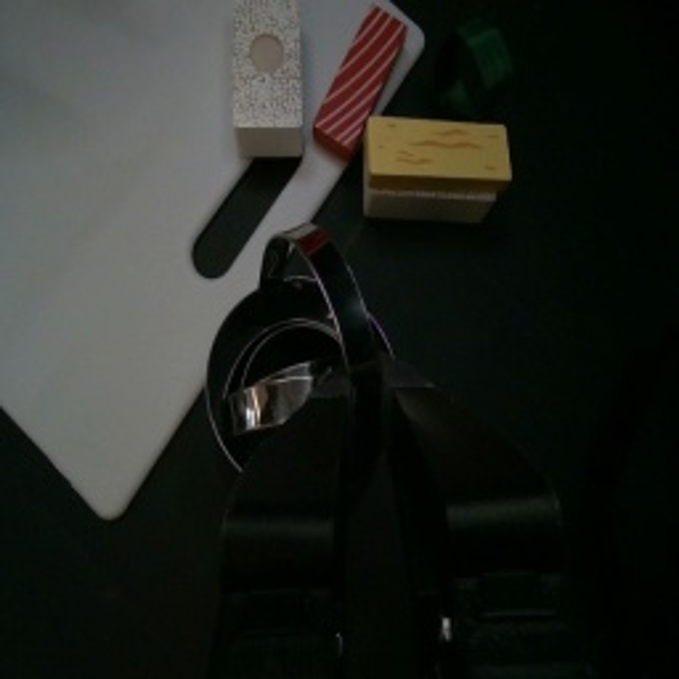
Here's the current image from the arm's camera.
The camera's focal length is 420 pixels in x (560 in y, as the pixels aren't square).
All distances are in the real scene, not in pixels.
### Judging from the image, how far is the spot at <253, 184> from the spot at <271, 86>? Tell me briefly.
About 4.2 centimeters apart.

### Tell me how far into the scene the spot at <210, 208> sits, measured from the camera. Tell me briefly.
Depth: 24.1 centimeters.

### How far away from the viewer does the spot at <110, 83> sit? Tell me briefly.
The depth is 25.4 centimeters.

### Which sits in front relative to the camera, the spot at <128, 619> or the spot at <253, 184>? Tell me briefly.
The spot at <128, 619> is closest.

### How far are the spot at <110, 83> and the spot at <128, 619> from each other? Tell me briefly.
About 23.0 centimeters.

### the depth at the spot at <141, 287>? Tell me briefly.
Approximately 23.0 centimeters.

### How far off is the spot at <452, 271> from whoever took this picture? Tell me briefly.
The camera is 24.8 centimeters from the spot at <452, 271>.

